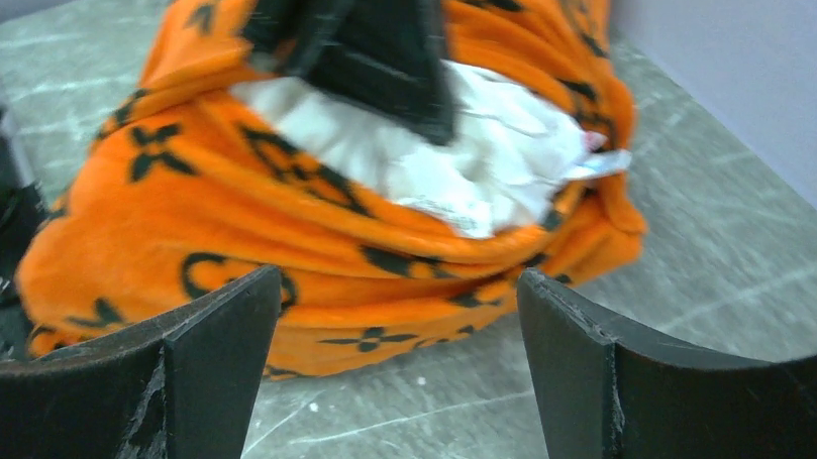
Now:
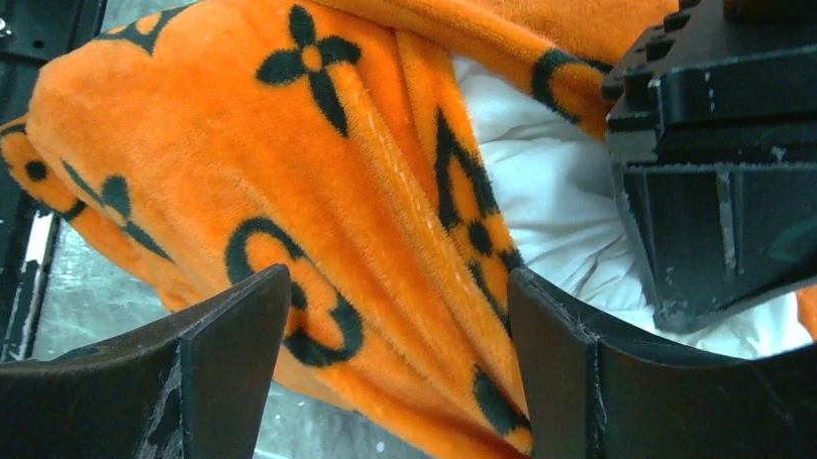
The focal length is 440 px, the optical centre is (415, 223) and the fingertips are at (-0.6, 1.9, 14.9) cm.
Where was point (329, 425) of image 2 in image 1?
[373, 389]
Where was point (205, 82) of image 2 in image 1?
[106, 206]
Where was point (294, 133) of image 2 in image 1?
[170, 195]
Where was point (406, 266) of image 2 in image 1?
[279, 218]
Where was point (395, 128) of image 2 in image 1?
[222, 150]
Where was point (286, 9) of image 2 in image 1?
[128, 133]
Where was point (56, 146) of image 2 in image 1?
[51, 309]
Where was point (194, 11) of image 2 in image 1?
[81, 174]
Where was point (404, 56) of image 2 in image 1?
[204, 110]
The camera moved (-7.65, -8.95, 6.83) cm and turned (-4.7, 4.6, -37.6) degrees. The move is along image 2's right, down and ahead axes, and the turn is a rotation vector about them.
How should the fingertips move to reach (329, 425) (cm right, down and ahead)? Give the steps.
Same point in image 1: (373, 389)
Lens distortion: small
With the camera's turn undone = (373, 389) rotated by (4.7, -4.6, 37.6) degrees = (259, 284)
Shift in y = 284 - 425 = -141 px
Pixels from centre = 284 - 223 = 61 px
Depth = (focal length * move down - pixels from centre * move ahead) / shift = (440 * (-8.95) - 61 * 6.83) / (-141) = (-3938 - 416.63) / (-141) = -4354.63 / (-141) = 30.9 cm
Right of the camera = (x - centre x) * depth / focal length = (329 - 415) * 30.9 / 440 = -6.0 cm
Down from the camera = (y - centre y) * depth / focal length = (425 - 223) * 30.9 / 440 = 14.2 cm
From the fingertips = (right, down, depth) - fingertips = (-6.0, 14.2, 30.9) - (-0.6, 1.9, 14.9) = (-5.4, 12.3, 16.0) cm
Would the fingertips close on that exact spot? no
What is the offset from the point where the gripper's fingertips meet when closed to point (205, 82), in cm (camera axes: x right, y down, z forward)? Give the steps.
Same point in image 1: (106, 206)
Lens distortion: small
With the camera's turn undone = (106, 206) rotated by (4.7, -4.6, 37.6) degrees = (138, -43)
Shift in y = -43 - 82 = -125 px
Pixels from centre = -43 - 223 = -266 px
Depth = (focal length * move down - pixels from centre * move ahead) / shift = (440 * (-8.95) - (-266) * 6.83) / (-125) = (-3938 - (-1816.78)) / (-125) = -2121.22 / (-125) = 17.0 cm
Right of the camera = (x - centre x) * depth / focal length = (205 - 415) * 17.0 / 440 = -8.1 cm
Down from the camera = (y - centre y) * depth / focal length = (82 - 223) * 17.0 / 440 = -5.4 cm
From the fingertips = (right, down, depth) - fingertips = (-8.1, -5.4, 17.0) - (-0.6, 1.9, 14.9) = (-7.5, -7.3, 2.1) cm
Would the fingertips close on that exact spot? no
